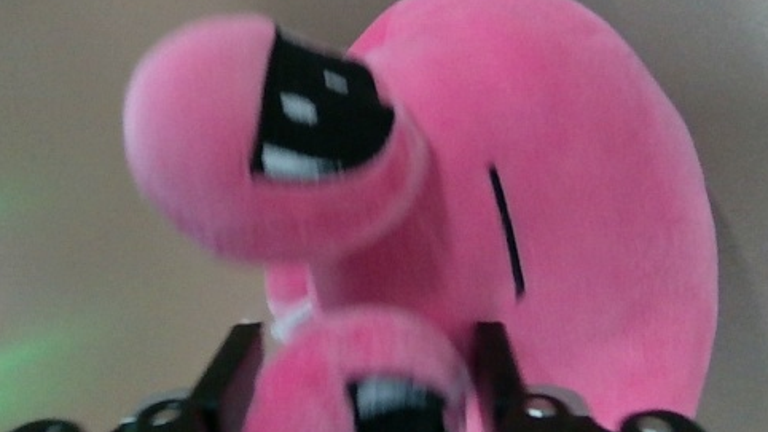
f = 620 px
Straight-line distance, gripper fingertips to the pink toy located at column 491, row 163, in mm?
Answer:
63
